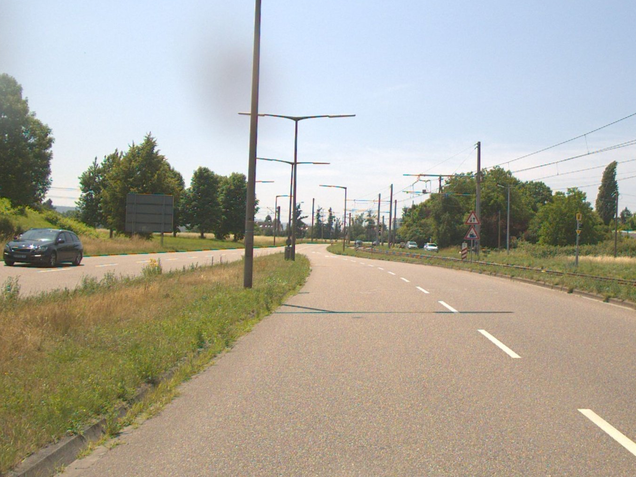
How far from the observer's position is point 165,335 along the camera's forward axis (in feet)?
32.7

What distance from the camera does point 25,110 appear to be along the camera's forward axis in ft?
180

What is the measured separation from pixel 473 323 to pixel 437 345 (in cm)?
280

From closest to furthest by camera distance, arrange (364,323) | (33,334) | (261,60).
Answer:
(33,334) → (364,323) → (261,60)

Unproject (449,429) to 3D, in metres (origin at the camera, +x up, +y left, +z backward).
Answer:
(-1.45, -1.04, -5.96)

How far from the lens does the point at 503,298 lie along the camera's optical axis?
1877 cm

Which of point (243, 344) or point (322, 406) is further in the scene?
point (243, 344)

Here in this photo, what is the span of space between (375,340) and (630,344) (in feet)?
12.1

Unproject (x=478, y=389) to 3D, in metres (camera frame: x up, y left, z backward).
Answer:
(-1.45, -1.61, -7.51)

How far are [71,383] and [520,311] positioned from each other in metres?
10.7

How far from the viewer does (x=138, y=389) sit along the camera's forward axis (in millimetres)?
7117

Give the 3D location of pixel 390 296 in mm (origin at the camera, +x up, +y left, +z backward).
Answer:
(-1444, -1907, -19808)

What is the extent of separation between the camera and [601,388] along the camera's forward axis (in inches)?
299

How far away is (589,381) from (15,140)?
52879 millimetres

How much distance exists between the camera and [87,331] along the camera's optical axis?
9866 millimetres

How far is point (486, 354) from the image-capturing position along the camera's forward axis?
9.74 m

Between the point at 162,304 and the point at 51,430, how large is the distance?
8.96 meters

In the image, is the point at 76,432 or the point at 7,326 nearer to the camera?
the point at 76,432

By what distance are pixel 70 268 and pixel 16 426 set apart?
2545 centimetres

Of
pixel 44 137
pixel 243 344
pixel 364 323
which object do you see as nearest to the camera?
pixel 243 344

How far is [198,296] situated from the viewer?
16212 millimetres

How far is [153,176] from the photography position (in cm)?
6994

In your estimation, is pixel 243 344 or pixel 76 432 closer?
pixel 76 432
